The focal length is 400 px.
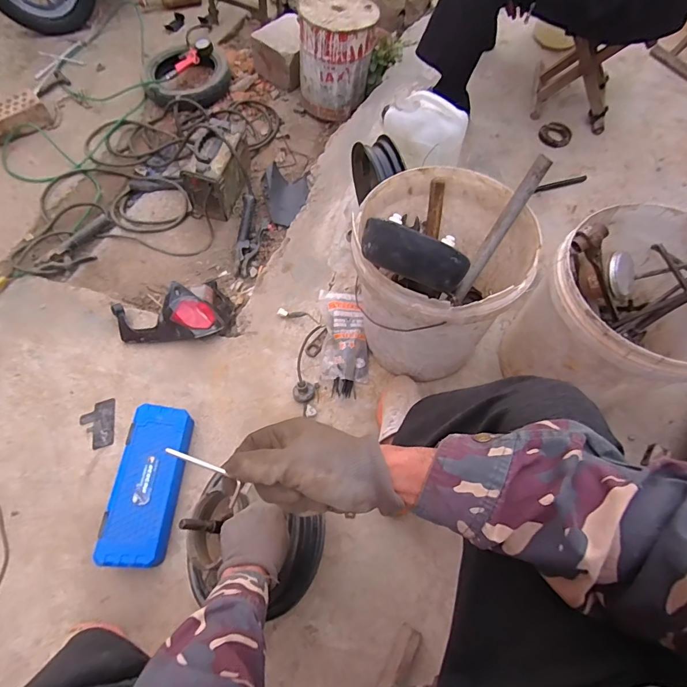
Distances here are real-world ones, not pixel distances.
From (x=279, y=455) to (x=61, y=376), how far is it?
3.221 ft

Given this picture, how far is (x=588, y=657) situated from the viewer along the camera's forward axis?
1.157ft

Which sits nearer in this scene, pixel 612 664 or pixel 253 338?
pixel 612 664

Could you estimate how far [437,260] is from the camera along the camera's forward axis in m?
0.533

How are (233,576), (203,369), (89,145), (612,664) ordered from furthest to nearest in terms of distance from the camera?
(89,145) → (203,369) → (233,576) → (612,664)

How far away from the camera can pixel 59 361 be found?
1055mm

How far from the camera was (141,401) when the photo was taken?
38.48 inches

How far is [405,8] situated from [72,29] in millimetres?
1411

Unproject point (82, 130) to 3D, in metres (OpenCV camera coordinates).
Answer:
(-0.972, -0.794, 1.497)

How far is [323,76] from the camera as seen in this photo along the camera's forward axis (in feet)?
4.840

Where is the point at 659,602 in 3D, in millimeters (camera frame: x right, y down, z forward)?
(220, 180, 280)

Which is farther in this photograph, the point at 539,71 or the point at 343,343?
the point at 539,71

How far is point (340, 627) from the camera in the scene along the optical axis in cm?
72.8

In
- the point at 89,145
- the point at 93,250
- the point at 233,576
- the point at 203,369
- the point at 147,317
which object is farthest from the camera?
the point at 89,145

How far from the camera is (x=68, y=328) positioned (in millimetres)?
1101

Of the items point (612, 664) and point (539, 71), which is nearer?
point (612, 664)

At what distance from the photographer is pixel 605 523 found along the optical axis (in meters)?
0.290

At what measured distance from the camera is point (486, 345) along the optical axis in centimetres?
99.3

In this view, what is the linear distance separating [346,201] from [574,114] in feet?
2.798

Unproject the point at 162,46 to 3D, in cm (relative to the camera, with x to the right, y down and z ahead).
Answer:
(-78.2, -128.6, 173.9)

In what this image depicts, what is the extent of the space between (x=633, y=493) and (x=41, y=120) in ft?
6.441

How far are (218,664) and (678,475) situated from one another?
0.431 meters

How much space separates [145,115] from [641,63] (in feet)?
5.972
